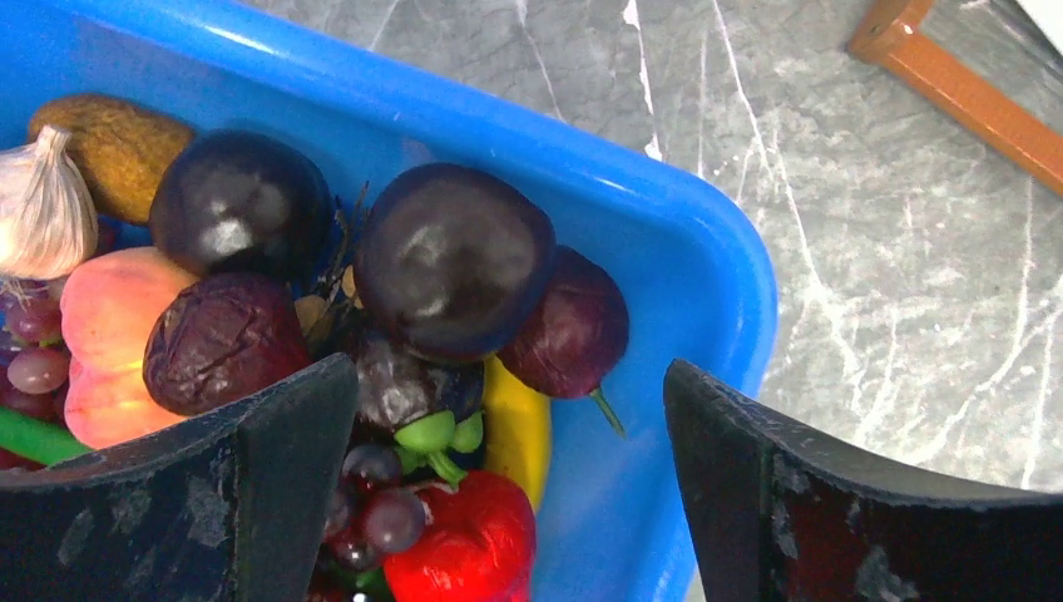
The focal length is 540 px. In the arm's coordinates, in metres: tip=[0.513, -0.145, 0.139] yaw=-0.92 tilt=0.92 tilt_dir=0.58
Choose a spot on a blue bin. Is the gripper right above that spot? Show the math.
Blue bin: pixel (706, 294)
Spot straight below the gripper: (500, 355)
Gap right in the image ≈ 0.061 m
Gap up in the image ≈ 0.022 m
Image right, in the arm's axes = (cos(yaw), sin(yaw)) = (cos(-0.92), sin(-0.92)) = (0.606, -0.796)
Image up, in the arm's axes = (-sin(yaw), cos(yaw)) = (0.796, 0.606)
Move = gap right × image right + gap up × image up = 0.061 × (0.606, -0.796) + 0.022 × (0.796, 0.606) = (0.054, -0.035) m
Goal = tip + move = (0.513, -0.145) + (0.054, -0.035) = (0.567, -0.180) m
Length of the move = √(0.054² + (-0.035)²) = 0.064 m
Lined up (within 0.02 m)? 0.064 ≥ 0.02, so no
